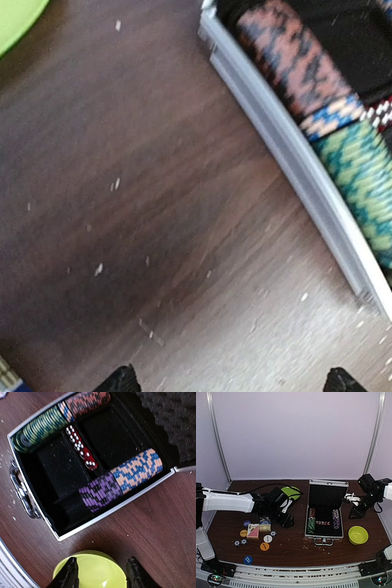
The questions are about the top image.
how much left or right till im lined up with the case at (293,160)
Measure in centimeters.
right: 3.3 cm

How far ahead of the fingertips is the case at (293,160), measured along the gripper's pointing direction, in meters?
0.099 m

